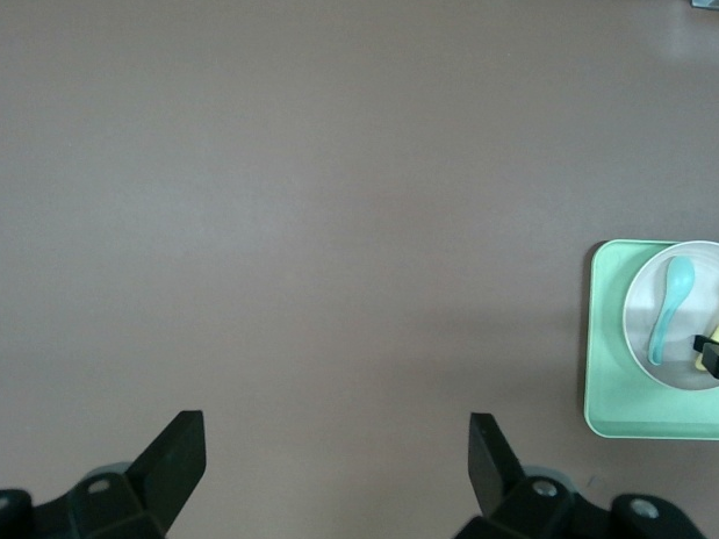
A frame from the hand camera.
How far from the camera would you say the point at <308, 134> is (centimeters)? About 58.6 centimeters
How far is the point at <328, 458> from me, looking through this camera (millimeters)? About 595 millimeters
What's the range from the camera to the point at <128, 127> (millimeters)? About 582 millimeters
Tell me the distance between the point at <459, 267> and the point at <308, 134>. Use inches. About 10.4 inches
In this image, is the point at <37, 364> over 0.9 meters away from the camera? No
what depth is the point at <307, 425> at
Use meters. About 0.594 meters
